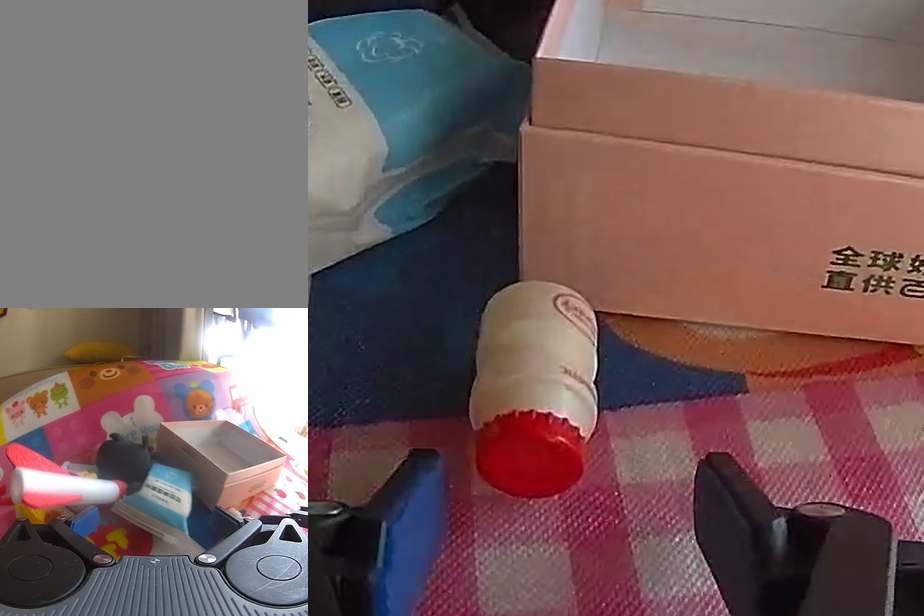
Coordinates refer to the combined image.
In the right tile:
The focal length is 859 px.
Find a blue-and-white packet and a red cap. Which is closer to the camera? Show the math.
Blue-and-white packet: at (327, 148), depth ≈ 20.6 cm
Red cap: at (532, 456), depth ≈ 16.2 cm
Depths: 16.2 < 20.6
Closer: red cap
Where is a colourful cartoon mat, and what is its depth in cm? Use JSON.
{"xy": [785, 435], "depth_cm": 18.7}
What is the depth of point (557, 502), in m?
0.172
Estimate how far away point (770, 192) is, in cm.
18.7
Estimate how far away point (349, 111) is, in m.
0.213
